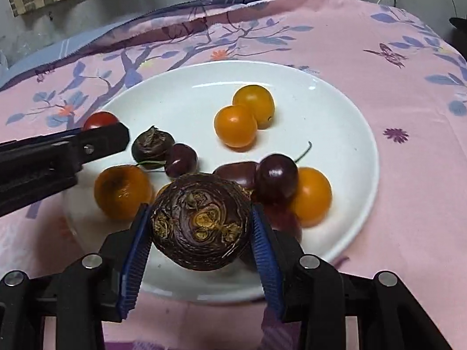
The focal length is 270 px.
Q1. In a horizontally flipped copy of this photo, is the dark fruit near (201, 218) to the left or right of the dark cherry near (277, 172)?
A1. right

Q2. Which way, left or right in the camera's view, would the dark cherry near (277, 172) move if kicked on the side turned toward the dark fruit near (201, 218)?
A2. right

